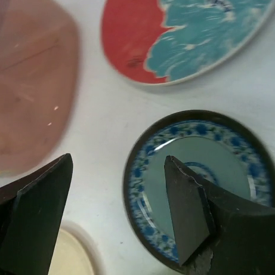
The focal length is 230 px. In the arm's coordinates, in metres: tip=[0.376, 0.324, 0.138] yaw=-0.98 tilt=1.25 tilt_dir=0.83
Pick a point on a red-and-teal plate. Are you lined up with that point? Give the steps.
Red-and-teal plate: at (187, 30)
Spot straight below the gripper: (187, 177)
Gap right in the picture ≈ 0.021 m
Gap up in the picture ≈ 0.157 m
Picture right, in the arm's axes = (cos(yaw), sin(yaw)) = (cos(-0.98), sin(-0.98)) = (0.557, -0.830)
Picture up, in the arm's axes = (-sin(yaw), cos(yaw)) = (0.830, 0.557)
Move = gap right × picture right + gap up × picture up = 0.021 × (0.557, -0.830) + 0.157 × (0.830, 0.557) = (0.142, 0.070) m
Target = tip + move = (0.376, 0.324) + (0.142, 0.070) = (0.518, 0.394) m
Distance to move = √(0.142² + 0.070²) = 0.158 m
Lined up (within 0.02 m)? 0.158 ≥ 0.02, so no
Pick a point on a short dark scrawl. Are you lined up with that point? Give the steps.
Short dark scrawl: at (131, 62)
Spot straight below the gripper: (187, 177)
Gap right in the picture ≈ -0.051 m
Gap up in the picture ≈ 0.140 m
Picture right, in the arm's axes = (cos(yaw), sin(yaw)) = (cos(-0.98), sin(-0.98)) = (0.557, -0.830)
Picture up, in the arm's axes = (-sin(yaw), cos(yaw)) = (0.830, 0.557)
Move = gap right × picture right + gap up × picture up = -0.051 × (0.557, -0.830) + 0.140 × (0.830, 0.557) = (0.088, 0.120) m
Target = tip + move = (0.376, 0.324) + (0.088, 0.120) = (0.464, 0.444) m
Distance to move = √(0.088² + 0.120²) = 0.149 m
Lined up (within 0.02 m)? 0.149 ≥ 0.02, so no
